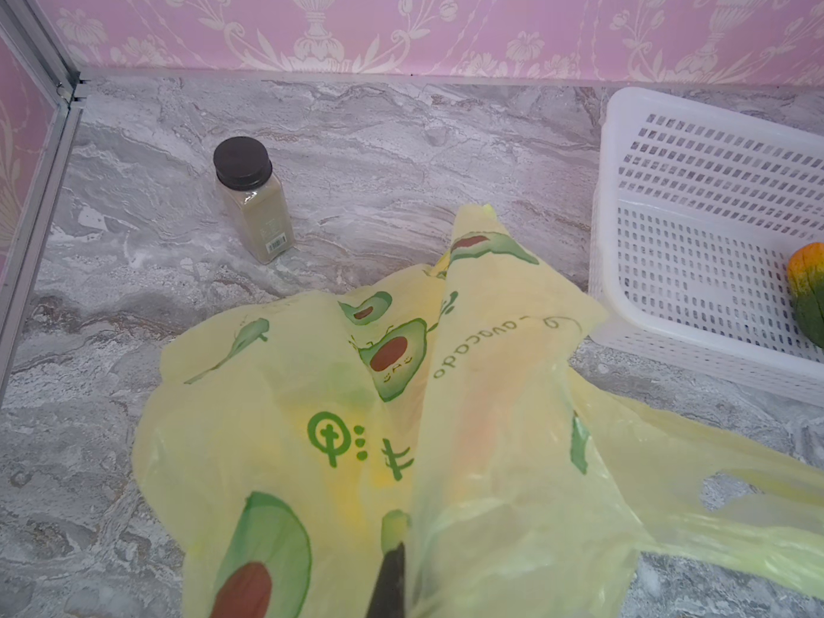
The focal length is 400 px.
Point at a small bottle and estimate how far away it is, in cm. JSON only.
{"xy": [252, 193], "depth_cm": 32.6}
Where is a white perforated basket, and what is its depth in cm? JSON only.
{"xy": [721, 189], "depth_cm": 44.9}
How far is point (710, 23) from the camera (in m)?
0.547
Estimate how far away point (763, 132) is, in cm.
40.5
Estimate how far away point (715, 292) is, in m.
0.445
